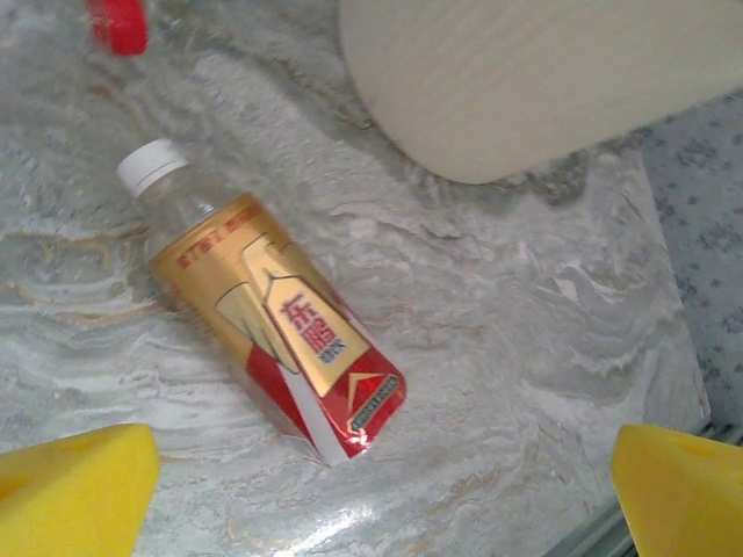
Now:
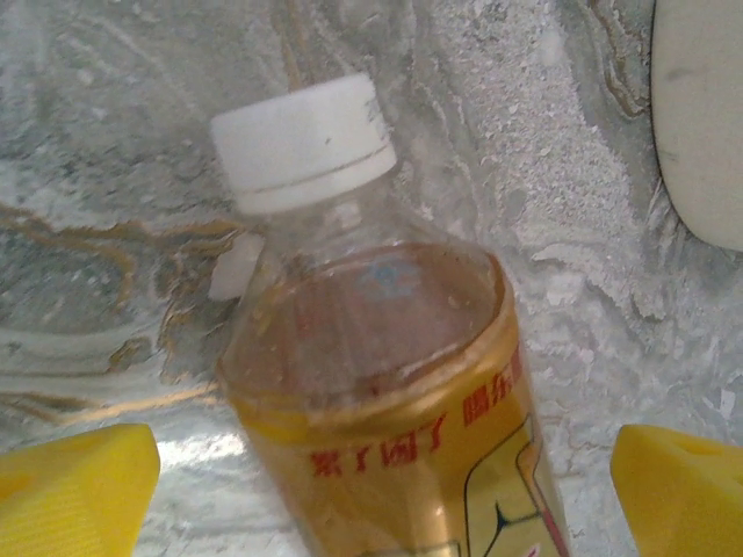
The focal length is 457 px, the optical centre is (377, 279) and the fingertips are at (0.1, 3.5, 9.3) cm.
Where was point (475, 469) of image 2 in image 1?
[243, 251]
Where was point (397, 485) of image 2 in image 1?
[211, 260]
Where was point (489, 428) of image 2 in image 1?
[243, 235]
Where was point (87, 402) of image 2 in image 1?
[101, 314]
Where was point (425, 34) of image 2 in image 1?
[216, 126]
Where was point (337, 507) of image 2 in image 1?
[196, 281]
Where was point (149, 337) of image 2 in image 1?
[122, 281]
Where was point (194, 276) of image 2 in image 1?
[136, 251]
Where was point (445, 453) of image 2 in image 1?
[224, 243]
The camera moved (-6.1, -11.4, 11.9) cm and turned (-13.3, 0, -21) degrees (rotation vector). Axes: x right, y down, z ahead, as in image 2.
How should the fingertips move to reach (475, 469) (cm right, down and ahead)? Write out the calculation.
In image 1: (243, 251)
Lens distortion: small
With the camera's turn undone = (243, 251) rotated by (13.3, 0, 21) degrees = (276, 93)
Disparity in y = 93 - 469 = -376 px
Pixels from centre = 93 - 279 = -186 px
Depth = (focal length * move down - pixels from centre * move ahead) / disparity = (457 * (-11.4) - (-186) * 11.9) / (-376) = (-5209.8 - (-2213.4)) / (-376) = -2996.4 / (-376) = 8.0 cm
Right of the camera = (x - centre x) * depth / focal length = (475 - 377) * 8.0 / 457 = 1.7 cm
Down from the camera = (y - centre y) * depth / focal length = (469 - 279) * 8.0 / 457 = 3.3 cm
From the fingertips = (right, down, depth) - fingertips = (1.7, 3.3, 8.0) - (0.1, 3.5, 9.3) = (1.6, -0.2, -1.3) cm
Is that point where the fingertips would close? yes
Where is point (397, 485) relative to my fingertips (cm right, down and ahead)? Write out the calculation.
In image 1: (211, 260)
Lens distortion: small
With the camera's turn undone = (211, 260) rotated by (13.3, 0, 21) degrees = (241, 90)
Disparity in y = 90 - 485 = -395 px
Pixels from centre = 90 - 279 = -189 px
Depth = (focal length * move down - pixels from centre * move ahead) / disparity = (457 * (-11.4) - (-189) * 11.9) / (-395) = (-5209.8 - (-2249.1)) / (-395) = -2960.7 / (-395) = 7.5 cm
Right of the camera = (x - centre x) * depth / focal length = (397 - 377) * 7.5 / 457 = 0.3 cm
Down from the camera = (y - centre y) * depth / focal length = (485 - 279) * 7.5 / 457 = 3.4 cm
From the fingertips = (right, down, depth) - fingertips = (0.3, 3.4, 7.5) - (0.1, 3.5, 9.3) = (0.2, -0.1, -1.8) cm
Is that point where the fingertips would close? yes
